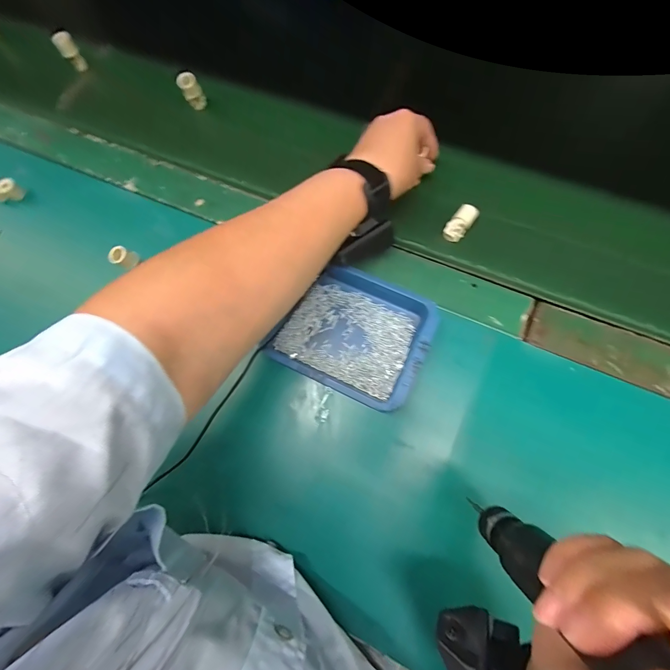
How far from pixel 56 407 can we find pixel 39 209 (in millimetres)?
509

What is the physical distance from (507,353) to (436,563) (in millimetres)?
211

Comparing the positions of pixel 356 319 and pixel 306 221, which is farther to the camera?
pixel 356 319

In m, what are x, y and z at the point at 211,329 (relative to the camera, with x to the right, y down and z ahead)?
(-0.078, -0.004, 0.220)

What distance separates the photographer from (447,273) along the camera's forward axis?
37.8cm

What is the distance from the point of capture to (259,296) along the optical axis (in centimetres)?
23.9

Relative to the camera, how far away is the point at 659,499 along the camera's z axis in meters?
0.33

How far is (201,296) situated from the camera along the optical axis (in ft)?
0.70

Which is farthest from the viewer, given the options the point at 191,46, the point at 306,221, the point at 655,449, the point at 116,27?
the point at 191,46

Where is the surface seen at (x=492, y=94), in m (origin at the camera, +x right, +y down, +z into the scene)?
(0.222, -0.339, 0.490)

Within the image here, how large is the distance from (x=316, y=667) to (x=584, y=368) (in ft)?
1.10

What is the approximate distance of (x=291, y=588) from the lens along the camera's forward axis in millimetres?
275

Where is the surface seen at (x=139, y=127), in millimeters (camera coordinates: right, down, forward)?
(-319, -338, 566)

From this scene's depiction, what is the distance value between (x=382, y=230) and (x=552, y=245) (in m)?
0.23

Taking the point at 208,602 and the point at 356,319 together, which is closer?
the point at 208,602

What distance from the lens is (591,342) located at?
13.63 inches

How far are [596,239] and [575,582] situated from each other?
0.40 meters

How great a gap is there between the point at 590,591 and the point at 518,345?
0.786 ft

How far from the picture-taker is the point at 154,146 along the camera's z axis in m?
0.60

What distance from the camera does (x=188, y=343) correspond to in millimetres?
214

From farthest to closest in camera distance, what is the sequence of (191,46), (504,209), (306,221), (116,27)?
(191,46) > (116,27) > (504,209) > (306,221)

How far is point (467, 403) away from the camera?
354 millimetres
